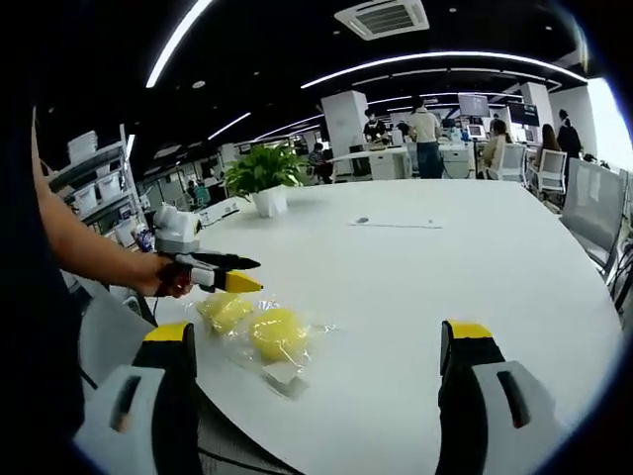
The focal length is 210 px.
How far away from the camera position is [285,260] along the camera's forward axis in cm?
51.9

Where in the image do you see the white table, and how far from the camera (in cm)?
(445,257), 36.7 cm

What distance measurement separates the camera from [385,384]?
7.29 inches

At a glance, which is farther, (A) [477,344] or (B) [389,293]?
(B) [389,293]

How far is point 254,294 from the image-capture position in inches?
16.21

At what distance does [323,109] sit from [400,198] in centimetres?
558.7

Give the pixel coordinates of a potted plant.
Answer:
(265,178)

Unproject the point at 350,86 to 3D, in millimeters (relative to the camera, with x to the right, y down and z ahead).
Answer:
(878, -3983, 4554)

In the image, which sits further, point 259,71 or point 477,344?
point 259,71

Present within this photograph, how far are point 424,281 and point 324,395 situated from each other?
25.0cm

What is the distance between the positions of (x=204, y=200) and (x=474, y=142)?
6.375 meters

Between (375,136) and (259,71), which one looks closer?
(259,71)

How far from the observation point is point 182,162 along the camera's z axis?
513.7cm

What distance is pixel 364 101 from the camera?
510.1cm

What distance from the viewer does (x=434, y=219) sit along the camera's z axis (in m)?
0.531

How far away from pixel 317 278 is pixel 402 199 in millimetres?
507

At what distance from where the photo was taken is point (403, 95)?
16.256 ft

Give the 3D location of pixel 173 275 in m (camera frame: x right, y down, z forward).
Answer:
(-0.212, 0.061, 0.248)

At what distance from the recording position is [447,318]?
24.1 cm
